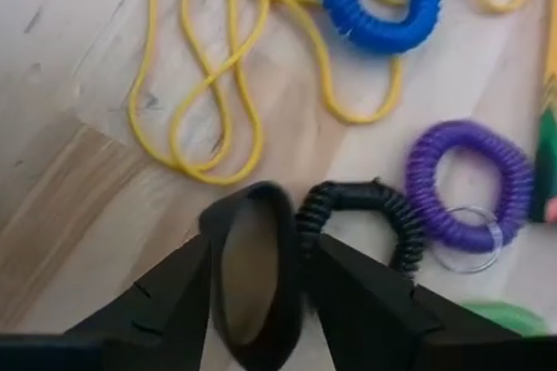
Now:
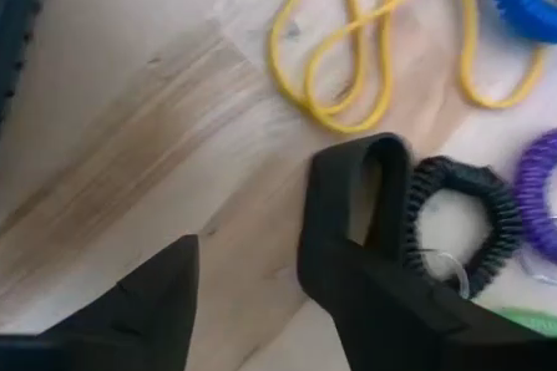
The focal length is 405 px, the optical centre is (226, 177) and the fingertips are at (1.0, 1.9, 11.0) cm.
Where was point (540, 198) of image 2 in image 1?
[433, 196]
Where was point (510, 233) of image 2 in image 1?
[415, 236]
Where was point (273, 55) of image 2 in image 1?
[136, 129]
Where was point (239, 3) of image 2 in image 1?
[92, 87]
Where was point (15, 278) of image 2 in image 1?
out of view
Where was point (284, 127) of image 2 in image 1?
[166, 192]
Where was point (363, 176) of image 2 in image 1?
[256, 222]
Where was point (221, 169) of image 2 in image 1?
[114, 248]
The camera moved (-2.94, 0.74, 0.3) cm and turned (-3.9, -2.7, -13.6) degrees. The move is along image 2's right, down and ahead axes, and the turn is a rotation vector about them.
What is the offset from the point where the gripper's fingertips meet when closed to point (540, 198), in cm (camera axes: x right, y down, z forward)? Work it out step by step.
Same point in image 1: (433, 196)
Lens distortion: small
With the camera's turn undone = (433, 196) rotated by (3.9, 2.7, 13.6) degrees = (449, 220)
Parallax in x = 449 - 540 = -91 px
Pixels from centre = 449 - 226 = 223 px
Depth = (focal length * move right - pixels from centre * move ahead) / parallax = (405 * (-2.94) - 223 * 0.3) / (-91) = (-1190.7 - 66.9) / (-91) = -1257.6 / (-91) = 13.8 cm
Right of the camera = (x - centre x) * depth / focal length = (540 - 226) * 13.8 / 405 = 10.7 cm
Down from the camera = (y - centre y) * depth / focal length = (198 - 177) * 13.8 / 405 = 0.7 cm
From the fingertips = (right, down, depth) - fingertips = (10.7, 0.7, 13.8) - (1.0, 1.9, 11.0) = (9.7, -1.2, 2.8) cm
Is that point where the fingertips would close? no
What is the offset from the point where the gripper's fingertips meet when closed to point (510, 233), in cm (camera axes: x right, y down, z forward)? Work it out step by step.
Same point in image 1: (415, 236)
Lens distortion: small
With the camera's turn undone = (415, 236) rotated by (3.9, 2.7, 13.6) degrees = (420, 255)
Parallax in x = 420 - 510 = -90 px
Pixels from centre = 420 - 226 = 194 px
Depth = (focal length * move right - pixels from centre * move ahead) / parallax = (405 * (-2.94) - 194 * 0.3) / (-90) = (-1190.7 - 58.2) / (-90) = -1248.9 / (-90) = 13.9 cm
Right of the camera: about 9.9 cm
Down from the camera: about 1.9 cm
From the fingertips = (right, down, depth) - fingertips = (9.9, 1.9, 13.9) - (1.0, 1.9, 11.0) = (8.9, 0.0, 2.9) cm
Is that point where the fingertips would close? no
